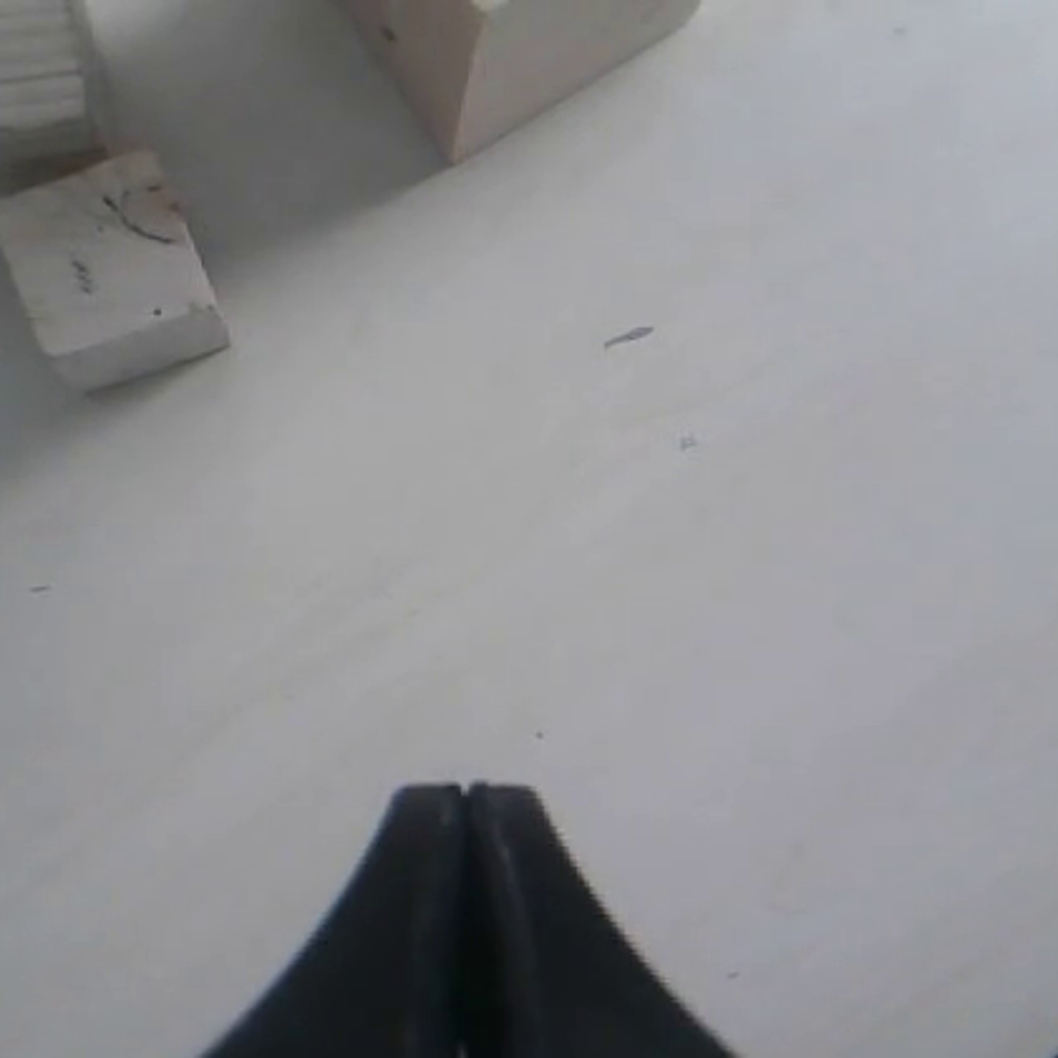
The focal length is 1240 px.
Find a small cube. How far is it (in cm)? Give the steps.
Pixel: (96, 245)
Endpoints: (71, 178), (149, 374)
Span in the image = √((149 - 71)² + (374 - 178)²) = 211 px
True span ≈ 5.0 cm
Distance = focal length · true span / span in the image = 1240 · 5.0 / 211 = 29.4 cm
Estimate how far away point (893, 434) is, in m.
0.334
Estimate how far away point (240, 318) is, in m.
0.322
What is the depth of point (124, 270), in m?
0.281
